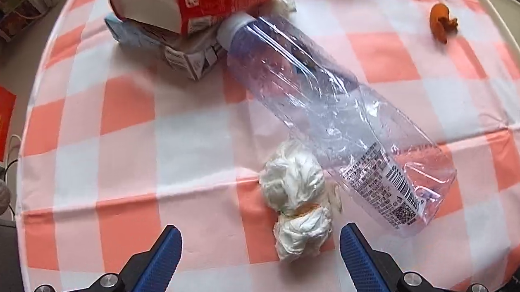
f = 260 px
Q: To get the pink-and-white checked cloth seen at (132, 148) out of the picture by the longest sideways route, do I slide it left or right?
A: right
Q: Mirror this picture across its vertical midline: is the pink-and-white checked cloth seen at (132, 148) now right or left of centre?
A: right
